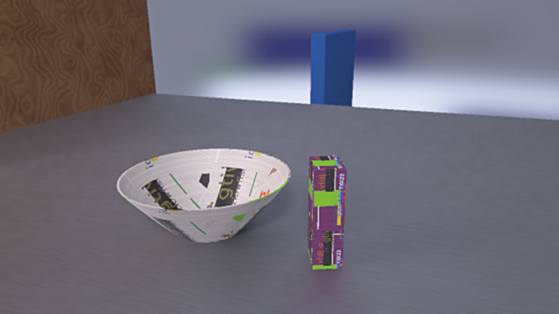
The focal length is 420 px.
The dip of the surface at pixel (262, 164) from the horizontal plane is 52 deg.
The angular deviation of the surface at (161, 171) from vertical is 39 deg.
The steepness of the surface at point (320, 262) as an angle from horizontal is 90 deg.
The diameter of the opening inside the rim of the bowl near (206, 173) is 0.16 m.
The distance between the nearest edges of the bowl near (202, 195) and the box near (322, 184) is 0.03 m.
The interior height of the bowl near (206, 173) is 0.05 m.
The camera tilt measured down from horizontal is 18 deg.
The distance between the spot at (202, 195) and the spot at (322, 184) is 0.18 m.
